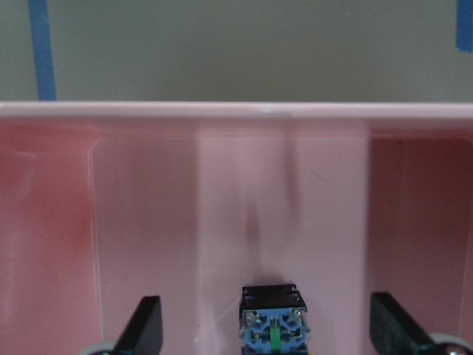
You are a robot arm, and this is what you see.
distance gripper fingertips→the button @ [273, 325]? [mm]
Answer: roughly 22 millimeters
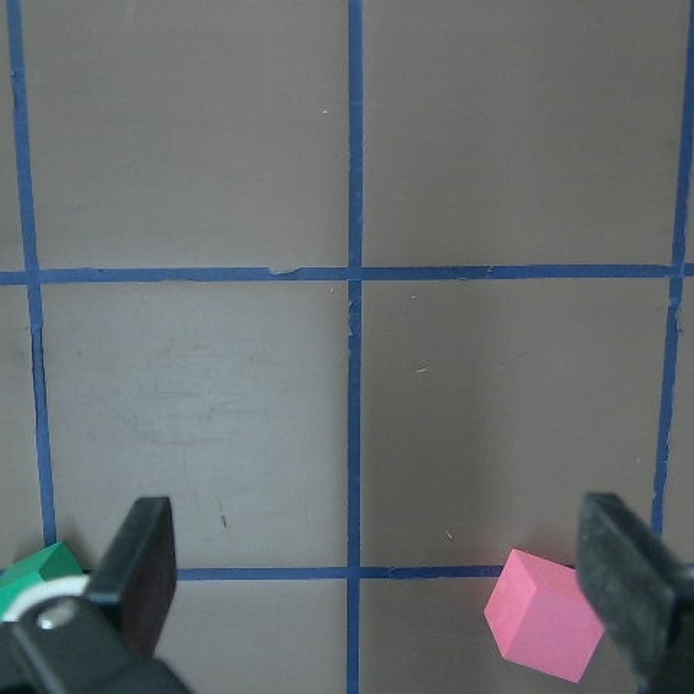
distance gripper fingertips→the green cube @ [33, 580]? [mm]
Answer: roughly 412 millimeters
